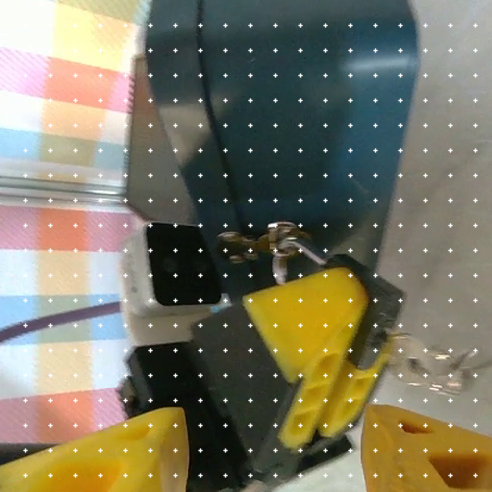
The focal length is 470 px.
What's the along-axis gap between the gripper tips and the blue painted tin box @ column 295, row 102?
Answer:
73 mm.
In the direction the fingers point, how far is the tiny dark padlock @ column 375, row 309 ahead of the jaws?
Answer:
62 mm.
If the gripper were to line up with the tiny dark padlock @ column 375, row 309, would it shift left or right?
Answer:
Right.
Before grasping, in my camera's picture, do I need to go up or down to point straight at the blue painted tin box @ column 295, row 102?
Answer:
Up.
